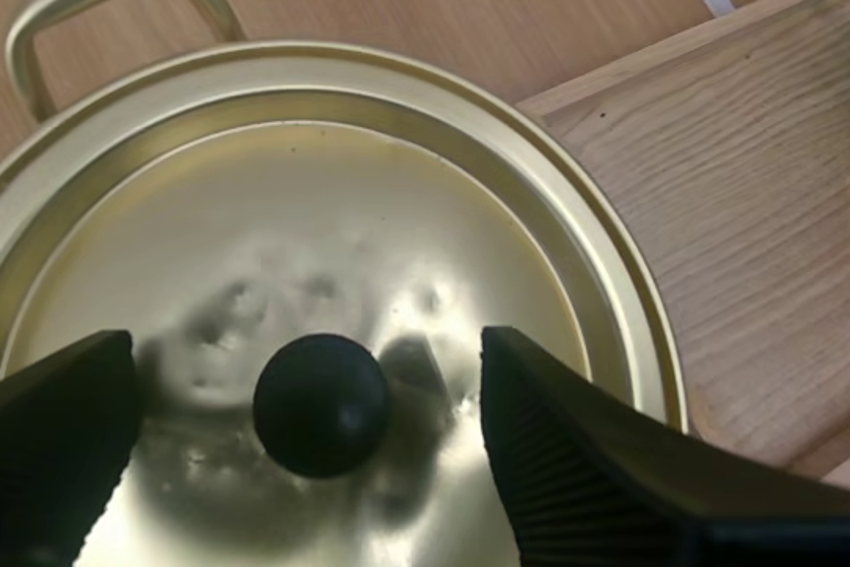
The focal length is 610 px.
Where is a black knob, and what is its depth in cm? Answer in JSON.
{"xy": [319, 404], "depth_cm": 10.5}
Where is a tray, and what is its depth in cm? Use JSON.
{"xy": [739, 219], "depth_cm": 23.0}
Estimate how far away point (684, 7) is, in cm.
26.5
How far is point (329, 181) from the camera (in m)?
0.15
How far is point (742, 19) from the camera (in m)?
0.24
